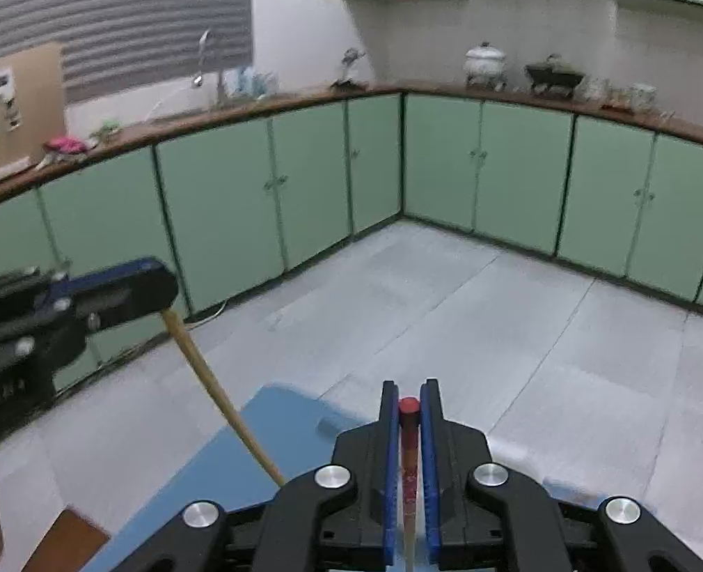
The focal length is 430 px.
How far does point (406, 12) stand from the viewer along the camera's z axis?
95.88 inches

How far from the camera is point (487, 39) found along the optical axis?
2153 mm

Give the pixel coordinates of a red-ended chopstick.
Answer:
(408,477)

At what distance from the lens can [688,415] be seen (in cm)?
103.1

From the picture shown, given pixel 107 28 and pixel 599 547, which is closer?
pixel 599 547

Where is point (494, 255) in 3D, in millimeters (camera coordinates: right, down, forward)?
(715, -155, 2062)

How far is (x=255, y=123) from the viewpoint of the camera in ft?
5.13

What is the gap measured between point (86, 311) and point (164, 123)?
1.64 meters

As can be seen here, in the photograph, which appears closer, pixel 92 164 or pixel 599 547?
pixel 599 547

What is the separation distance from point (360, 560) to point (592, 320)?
176.5 cm

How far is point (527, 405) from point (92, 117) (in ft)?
6.70

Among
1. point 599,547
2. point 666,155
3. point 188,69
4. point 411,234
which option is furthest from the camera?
point 411,234

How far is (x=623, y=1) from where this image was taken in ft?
4.57

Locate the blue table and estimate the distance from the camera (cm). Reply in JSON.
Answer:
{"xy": [269, 421], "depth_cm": 58.3}

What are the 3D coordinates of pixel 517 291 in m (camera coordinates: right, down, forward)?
(0.718, 0.025, 1.763)

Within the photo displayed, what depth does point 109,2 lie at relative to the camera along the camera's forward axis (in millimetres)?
1341

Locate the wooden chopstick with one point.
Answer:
(220,400)

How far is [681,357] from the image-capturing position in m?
1.26

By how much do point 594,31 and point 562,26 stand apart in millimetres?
188

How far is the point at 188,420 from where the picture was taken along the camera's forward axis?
4.088 ft
